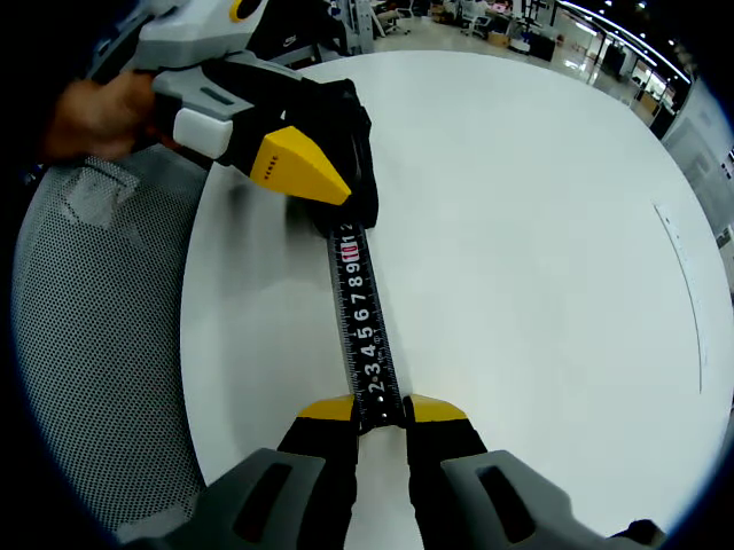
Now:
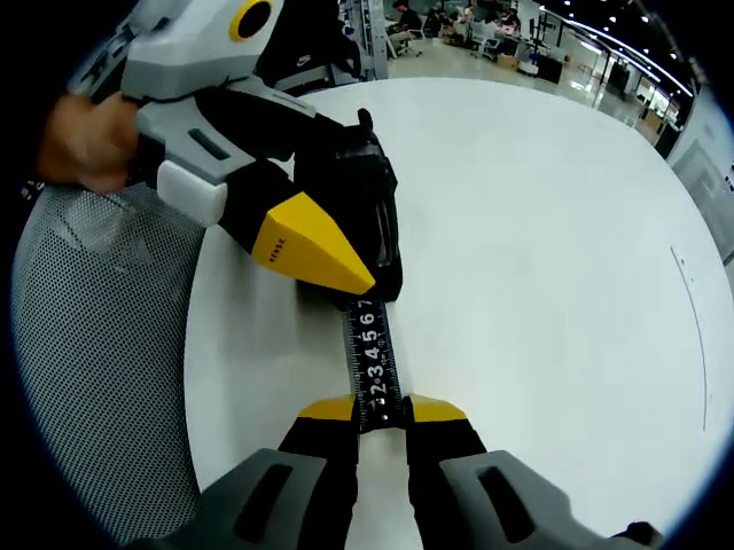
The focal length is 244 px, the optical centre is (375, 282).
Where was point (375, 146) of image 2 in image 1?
[352, 95]
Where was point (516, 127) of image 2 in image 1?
[498, 93]
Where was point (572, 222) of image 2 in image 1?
[552, 175]
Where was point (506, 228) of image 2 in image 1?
[485, 176]
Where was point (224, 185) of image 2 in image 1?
[230, 121]
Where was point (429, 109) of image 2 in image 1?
[413, 78]
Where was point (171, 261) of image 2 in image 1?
[170, 227]
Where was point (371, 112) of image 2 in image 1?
[354, 82]
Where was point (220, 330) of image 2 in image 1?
[218, 281]
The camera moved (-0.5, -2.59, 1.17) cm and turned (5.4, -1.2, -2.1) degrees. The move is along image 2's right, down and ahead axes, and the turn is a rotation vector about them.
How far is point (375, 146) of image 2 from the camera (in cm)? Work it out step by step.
Same point in image 1: (352, 95)
Lens distortion: too large to triangulate
Depth by eye ≈ 9.7 cm
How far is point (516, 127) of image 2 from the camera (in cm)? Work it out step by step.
Same point in image 1: (498, 93)
Lens distortion: too large to triangulate
Depth by eye ≈ 24.1 cm
